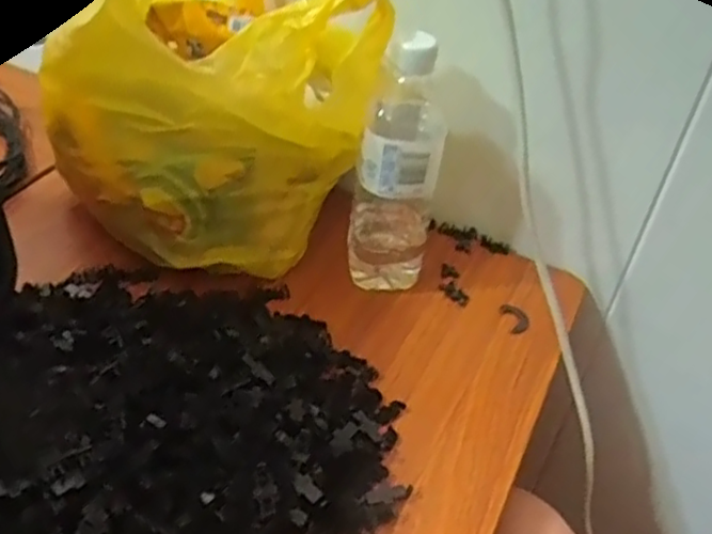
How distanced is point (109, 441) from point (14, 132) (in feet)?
1.560

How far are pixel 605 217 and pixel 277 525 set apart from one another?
0.416m

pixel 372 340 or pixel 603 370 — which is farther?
pixel 603 370

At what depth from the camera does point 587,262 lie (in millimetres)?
697

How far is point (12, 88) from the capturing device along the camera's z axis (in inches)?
32.42

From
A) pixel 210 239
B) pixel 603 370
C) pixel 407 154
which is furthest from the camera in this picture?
pixel 603 370

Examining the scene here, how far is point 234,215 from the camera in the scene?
0.594 metres

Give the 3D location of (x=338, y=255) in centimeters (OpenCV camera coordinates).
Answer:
(-1.5, -1.0, 66.3)

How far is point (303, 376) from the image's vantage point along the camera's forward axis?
0.521 m

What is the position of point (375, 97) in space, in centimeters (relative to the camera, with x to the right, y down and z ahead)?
(1.5, -13.4, 57.8)

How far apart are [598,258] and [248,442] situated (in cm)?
40.1

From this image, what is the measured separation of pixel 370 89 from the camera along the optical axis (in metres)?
0.569

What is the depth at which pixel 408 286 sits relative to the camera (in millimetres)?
659

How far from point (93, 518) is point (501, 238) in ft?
1.477

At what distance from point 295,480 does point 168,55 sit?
287 millimetres

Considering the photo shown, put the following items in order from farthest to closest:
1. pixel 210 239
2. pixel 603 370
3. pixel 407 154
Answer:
pixel 603 370 → pixel 210 239 → pixel 407 154

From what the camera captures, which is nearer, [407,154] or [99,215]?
[407,154]

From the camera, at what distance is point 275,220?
610 millimetres

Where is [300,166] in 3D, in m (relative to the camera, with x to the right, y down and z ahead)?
(-0.045, -0.081, 0.589)

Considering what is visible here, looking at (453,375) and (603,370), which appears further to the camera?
(603,370)

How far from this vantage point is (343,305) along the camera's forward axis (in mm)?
642

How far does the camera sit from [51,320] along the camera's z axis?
55.4cm

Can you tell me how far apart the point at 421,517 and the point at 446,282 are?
0.238 metres
